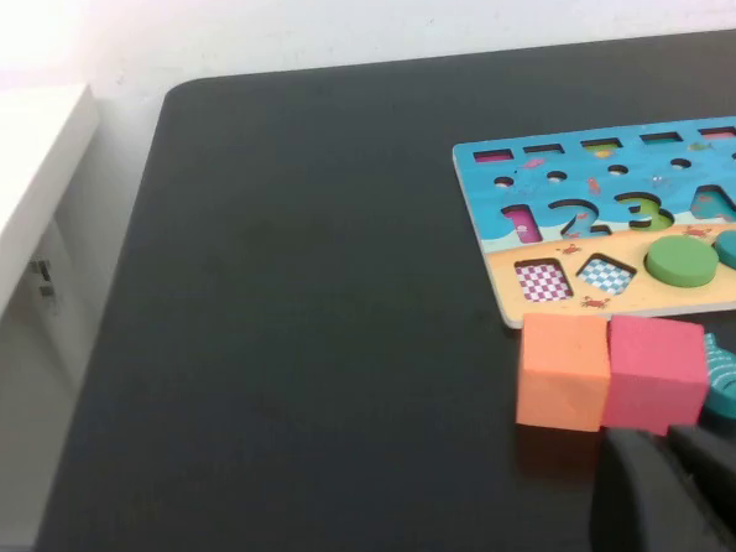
- Tell me the distance between the camera and the orange cube at (563, 371). Answer in a sentence.
- I'd say 13.4 in.
- Depth estimate for the point at (638, 250), please. Tell me briefly.
- Close to 18.5 in.
- From the camera, how far is the pink cube at (656, 374)? Tell me briefly.
- Roughly 13.0 in.
- Distance of the point at (565, 337) from the lens? Tell me briefly.
- Depth: 14.0 in.
